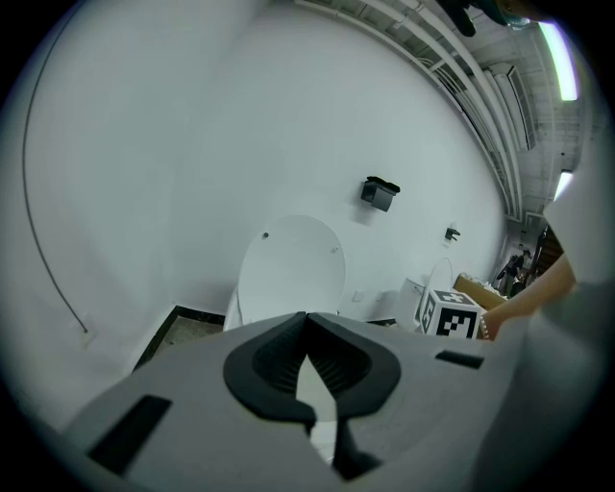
range to the surface at 325,110 = 64 cm
the surface at 307,135 camera range = 67 cm
the surface at 233,277 z-depth = 78 cm
camera range to the surface at 305,224 = 48 cm
